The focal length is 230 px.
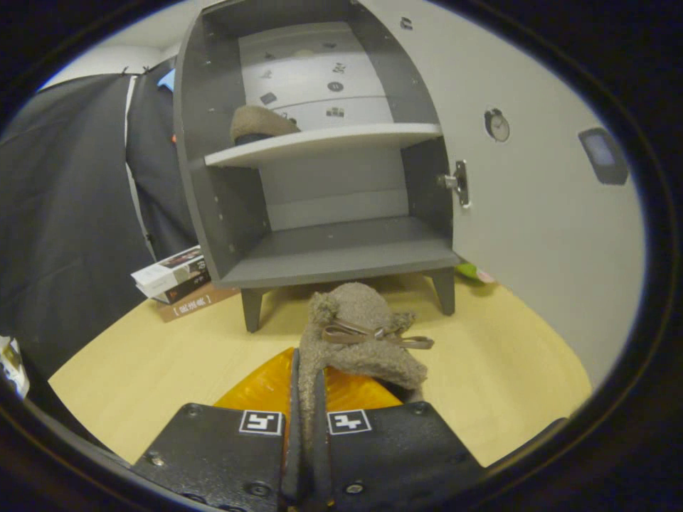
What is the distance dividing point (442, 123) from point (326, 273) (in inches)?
10.89

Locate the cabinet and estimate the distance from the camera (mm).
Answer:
[332,248], 350 mm

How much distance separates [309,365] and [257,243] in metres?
0.364

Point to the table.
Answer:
(495, 370)

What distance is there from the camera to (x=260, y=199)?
0.473m

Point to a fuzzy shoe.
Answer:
[358, 333]

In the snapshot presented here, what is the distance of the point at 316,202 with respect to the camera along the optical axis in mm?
512

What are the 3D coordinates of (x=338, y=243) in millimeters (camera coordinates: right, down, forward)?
(-5, -23, 371)

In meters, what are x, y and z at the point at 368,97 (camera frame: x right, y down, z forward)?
(0.089, -0.447, 0.447)

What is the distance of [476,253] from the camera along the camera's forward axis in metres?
0.236

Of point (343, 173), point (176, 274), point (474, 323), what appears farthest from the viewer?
point (343, 173)

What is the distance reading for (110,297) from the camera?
0.555 metres

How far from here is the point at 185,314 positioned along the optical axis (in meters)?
0.402

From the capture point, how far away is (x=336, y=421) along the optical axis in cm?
6.1

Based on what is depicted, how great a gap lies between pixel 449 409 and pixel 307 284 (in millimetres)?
381

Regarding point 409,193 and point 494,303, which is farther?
point 409,193

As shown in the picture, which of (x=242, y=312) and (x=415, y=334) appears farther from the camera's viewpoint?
(x=242, y=312)

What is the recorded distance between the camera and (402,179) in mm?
497

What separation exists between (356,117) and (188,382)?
2.248ft

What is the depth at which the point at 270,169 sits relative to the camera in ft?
1.570
